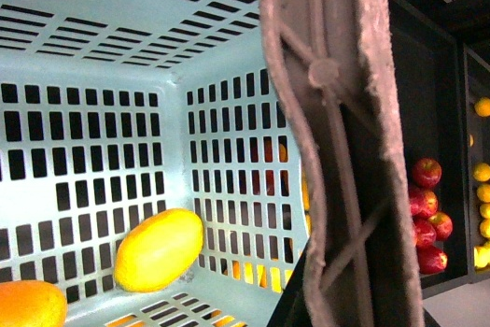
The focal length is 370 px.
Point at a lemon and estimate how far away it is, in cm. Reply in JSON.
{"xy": [158, 248], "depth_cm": 30.6}
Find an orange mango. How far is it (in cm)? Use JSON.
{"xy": [28, 326], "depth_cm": 22.9}
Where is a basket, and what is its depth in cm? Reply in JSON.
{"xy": [83, 50], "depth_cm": 26.6}
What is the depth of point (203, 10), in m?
0.226
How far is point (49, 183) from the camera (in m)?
0.280
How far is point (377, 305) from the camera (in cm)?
7.2
